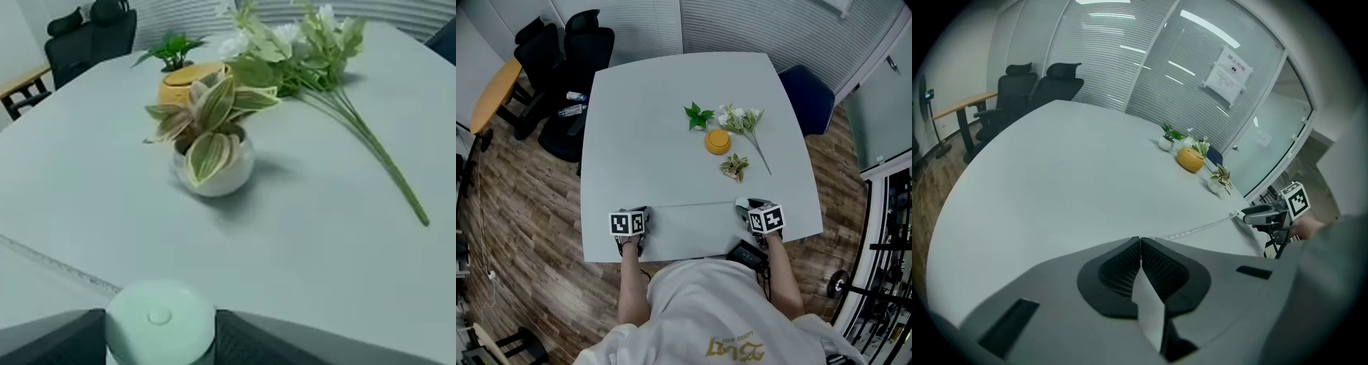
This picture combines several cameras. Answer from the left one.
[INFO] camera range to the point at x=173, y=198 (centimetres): 20
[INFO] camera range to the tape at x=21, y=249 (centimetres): 17
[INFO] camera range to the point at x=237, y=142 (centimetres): 16
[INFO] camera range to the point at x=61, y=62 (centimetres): 146
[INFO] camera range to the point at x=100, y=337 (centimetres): 8
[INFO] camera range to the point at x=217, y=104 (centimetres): 16
